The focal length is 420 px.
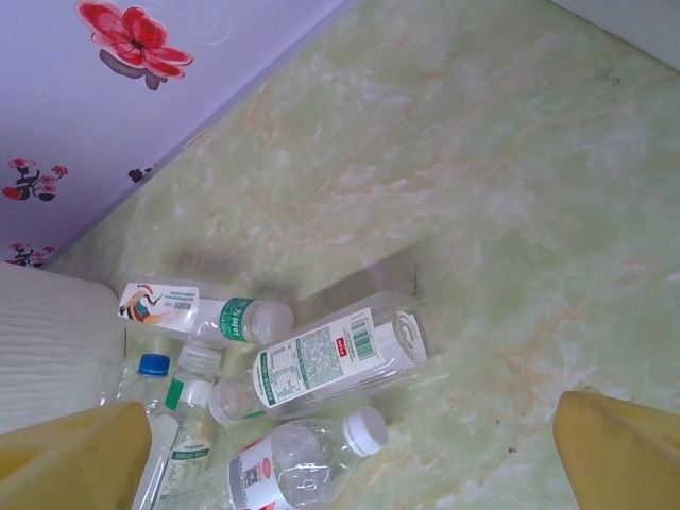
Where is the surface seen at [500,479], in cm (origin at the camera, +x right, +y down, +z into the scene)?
(10.2, 14.5, 26.5)

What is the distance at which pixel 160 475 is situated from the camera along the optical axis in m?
0.370

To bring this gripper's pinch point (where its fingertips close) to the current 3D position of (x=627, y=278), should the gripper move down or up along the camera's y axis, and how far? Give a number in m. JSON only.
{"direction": "up", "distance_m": 0.022}

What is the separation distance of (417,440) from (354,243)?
16.6 centimetres

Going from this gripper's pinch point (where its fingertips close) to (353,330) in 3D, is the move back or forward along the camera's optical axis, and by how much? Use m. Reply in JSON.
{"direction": "forward", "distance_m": 0.180}

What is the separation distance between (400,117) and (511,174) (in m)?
0.118

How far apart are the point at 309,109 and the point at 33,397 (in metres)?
0.432

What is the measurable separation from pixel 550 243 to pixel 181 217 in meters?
0.435

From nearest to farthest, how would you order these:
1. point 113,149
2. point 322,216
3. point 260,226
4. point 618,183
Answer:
point 618,183 → point 322,216 → point 260,226 → point 113,149

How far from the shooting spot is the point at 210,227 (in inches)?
19.36

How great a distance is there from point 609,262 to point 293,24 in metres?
0.415

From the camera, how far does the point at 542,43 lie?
308mm

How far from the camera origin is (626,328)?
0.244m

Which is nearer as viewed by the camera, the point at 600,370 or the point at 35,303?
the point at 600,370

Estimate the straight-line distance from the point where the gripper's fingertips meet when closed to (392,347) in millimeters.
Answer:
172

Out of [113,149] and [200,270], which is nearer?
[200,270]

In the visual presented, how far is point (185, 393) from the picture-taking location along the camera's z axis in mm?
395

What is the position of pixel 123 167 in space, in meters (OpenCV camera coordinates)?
(-0.332, -0.134, 0.623)

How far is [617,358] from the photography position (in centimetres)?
24.3

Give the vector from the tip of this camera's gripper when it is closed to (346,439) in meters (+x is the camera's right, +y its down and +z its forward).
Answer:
(0.001, 0.091, 0.193)

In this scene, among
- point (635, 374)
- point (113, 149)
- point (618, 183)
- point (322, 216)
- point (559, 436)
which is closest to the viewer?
point (559, 436)

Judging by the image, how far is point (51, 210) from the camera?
670 millimetres

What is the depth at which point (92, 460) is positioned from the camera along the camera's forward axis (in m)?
0.075

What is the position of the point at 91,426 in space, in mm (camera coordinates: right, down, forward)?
(-47, 32, 77)

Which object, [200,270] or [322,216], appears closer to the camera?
[322,216]

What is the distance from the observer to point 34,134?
53.3cm

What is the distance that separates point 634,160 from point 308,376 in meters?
0.255
